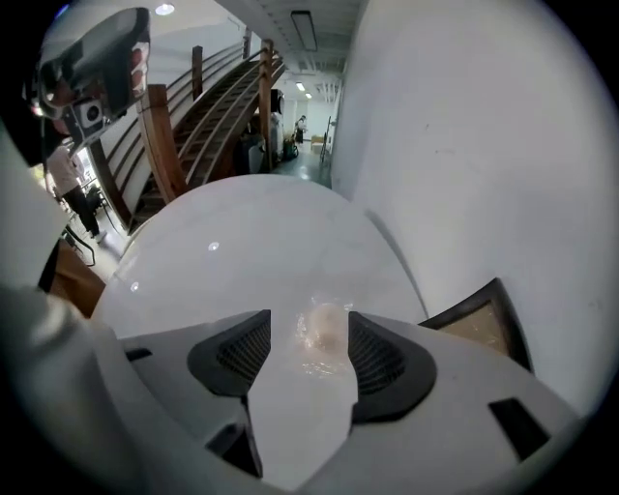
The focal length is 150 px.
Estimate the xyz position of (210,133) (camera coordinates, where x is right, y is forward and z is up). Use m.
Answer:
(-0.980, 1.093, 1.095)

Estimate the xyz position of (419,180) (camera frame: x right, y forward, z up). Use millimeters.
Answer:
(196, 212, 112)

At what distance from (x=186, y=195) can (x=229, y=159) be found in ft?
5.499

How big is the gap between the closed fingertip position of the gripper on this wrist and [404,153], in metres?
0.364

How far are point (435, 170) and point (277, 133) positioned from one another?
11.340ft

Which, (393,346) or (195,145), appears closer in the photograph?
(393,346)

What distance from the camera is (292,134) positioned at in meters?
3.413

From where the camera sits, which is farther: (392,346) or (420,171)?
(420,171)

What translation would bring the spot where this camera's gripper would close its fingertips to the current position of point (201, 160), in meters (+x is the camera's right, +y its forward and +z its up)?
(-0.979, 0.961, 0.815)

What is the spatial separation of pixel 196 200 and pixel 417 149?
55.5 cm

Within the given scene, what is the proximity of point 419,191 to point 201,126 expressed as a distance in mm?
1617

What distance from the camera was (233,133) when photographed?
1.523 meters

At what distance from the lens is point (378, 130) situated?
0.410 metres

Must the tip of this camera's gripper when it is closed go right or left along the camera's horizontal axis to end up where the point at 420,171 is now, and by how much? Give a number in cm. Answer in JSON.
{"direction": "right", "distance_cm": 20.5}

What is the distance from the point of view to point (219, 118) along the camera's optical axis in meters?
1.116

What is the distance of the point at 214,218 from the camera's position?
0.326 m

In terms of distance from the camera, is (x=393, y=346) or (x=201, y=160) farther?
(x=201, y=160)

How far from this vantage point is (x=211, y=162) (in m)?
1.327

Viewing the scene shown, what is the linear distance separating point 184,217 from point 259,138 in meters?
2.270

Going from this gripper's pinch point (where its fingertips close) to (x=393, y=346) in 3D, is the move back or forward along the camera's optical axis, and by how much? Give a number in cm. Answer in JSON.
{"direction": "back", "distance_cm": 5.5}

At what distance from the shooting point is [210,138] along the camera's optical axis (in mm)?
1074

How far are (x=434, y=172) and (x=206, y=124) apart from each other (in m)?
1.675

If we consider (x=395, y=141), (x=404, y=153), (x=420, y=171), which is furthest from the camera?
(x=395, y=141)

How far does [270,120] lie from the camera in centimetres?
215.6

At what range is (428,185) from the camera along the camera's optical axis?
0.610ft

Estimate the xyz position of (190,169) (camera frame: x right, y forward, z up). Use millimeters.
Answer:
(-1050, 1006, 655)

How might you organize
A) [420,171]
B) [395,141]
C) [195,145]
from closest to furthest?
[420,171] → [395,141] → [195,145]
